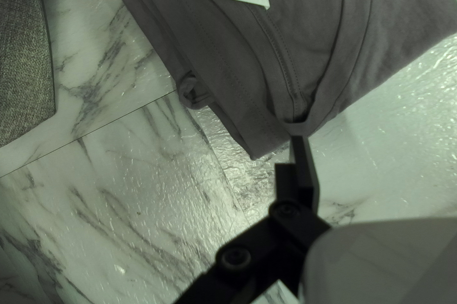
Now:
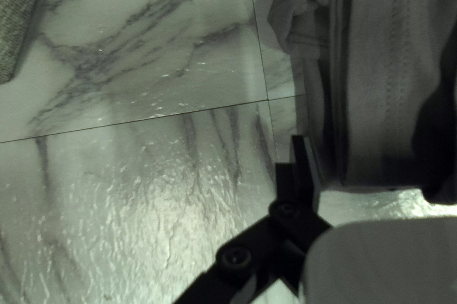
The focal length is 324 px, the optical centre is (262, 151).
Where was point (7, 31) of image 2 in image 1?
[44, 89]
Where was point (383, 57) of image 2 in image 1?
[217, 52]
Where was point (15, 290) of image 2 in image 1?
[95, 219]
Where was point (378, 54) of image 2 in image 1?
[215, 51]
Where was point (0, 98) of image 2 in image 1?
[54, 124]
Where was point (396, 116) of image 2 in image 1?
[235, 81]
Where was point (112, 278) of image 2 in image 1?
[137, 202]
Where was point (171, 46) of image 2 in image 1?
[124, 72]
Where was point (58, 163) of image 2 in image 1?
[92, 150]
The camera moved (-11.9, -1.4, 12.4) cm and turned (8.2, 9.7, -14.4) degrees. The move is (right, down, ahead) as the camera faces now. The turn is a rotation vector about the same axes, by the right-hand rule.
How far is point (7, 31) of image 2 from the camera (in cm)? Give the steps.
Match in image 1: (44, 89)
Lens distortion: small
Without the rotation = (44, 89) rotated by (-8.2, -9.7, 14.4) degrees = (-17, 66)
Disparity in y = 66 - 31 = 35 px
Pixels from centre = 66 - 151 = -85 px
Depth = (focal length * move down - pixels from centre * move ahead) / disparity = (324 * (-1.4) - (-85) * 12.4) / 35 = (-453.6 - (-1054)) / 35 = 600.4 / 35 = 17.2 cm
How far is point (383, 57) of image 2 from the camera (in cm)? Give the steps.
Match in image 1: (217, 52)
Lens distortion: small
Without the rotation = (217, 52) rotated by (-8.2, -9.7, 14.4) degrees = (183, 83)
Disparity in x = 183 - 383 = -200 px
Pixels from centre = 183 - 262 = -79 px
Depth = (focal length * move right - pixels from centre * move ahead) / disparity = (324 * (-11.9) - (-79) * 12.4) / (-200) = (-3855.6 - (-979.6)) / (-200) = -2876 / (-200) = 14.4 cm
